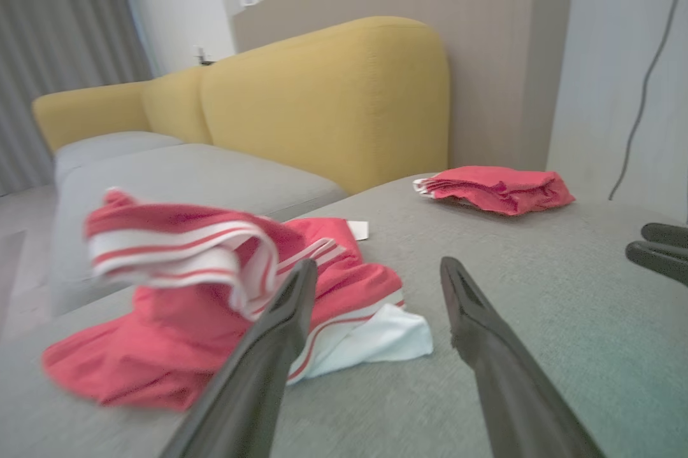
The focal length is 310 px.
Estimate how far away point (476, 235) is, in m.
0.351
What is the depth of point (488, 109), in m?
0.800
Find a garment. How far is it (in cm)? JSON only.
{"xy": [508, 191], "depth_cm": 36.1}
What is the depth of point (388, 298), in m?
0.215
